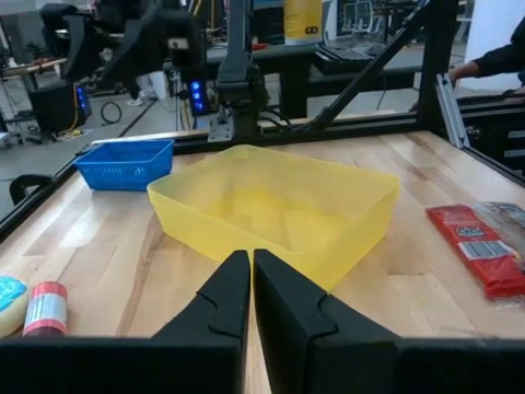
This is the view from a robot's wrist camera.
> Measured only along the gripper's pointing direction, how far away from the fingertips is the yellow bin at <300, 207>? In centimetres, please.
36.5
> Is the yellow bin at <300, 207> right of the gripper or left of it?
right
